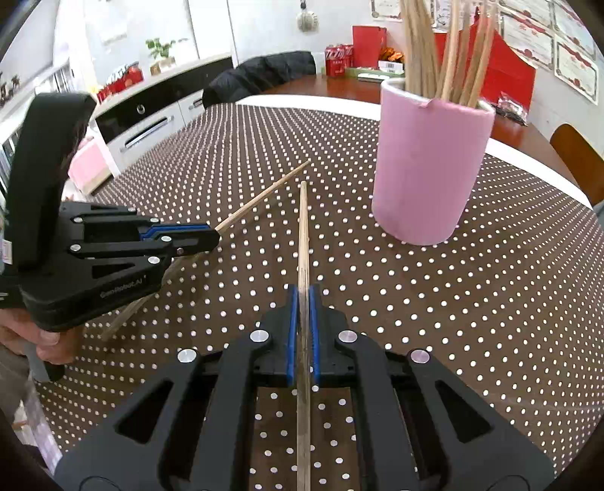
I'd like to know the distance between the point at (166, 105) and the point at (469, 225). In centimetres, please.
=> 126.1 cm
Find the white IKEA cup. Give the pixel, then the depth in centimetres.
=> I can't tell, because I don't see any white IKEA cup.
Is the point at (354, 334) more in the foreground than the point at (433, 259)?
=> yes
